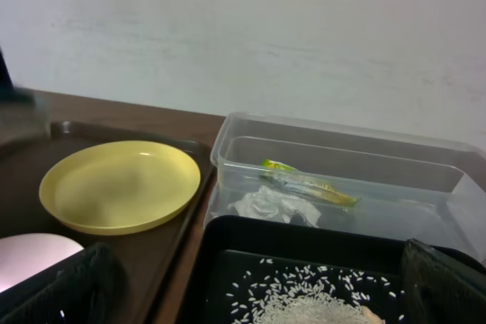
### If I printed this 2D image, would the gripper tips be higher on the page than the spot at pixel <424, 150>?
No.

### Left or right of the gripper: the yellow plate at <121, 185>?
Left.

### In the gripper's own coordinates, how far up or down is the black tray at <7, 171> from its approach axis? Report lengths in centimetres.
Down: 10.1 centimetres.

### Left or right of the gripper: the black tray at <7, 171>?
Left.

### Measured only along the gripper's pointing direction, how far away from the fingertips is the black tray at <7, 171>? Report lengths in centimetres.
~26.8 centimetres.

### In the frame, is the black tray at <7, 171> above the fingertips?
Yes.

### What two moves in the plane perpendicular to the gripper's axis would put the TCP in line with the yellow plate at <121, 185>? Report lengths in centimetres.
Left: 16.8 centimetres, then down: 11.5 centimetres.

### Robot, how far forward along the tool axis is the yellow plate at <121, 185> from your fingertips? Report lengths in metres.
~0.257 metres.

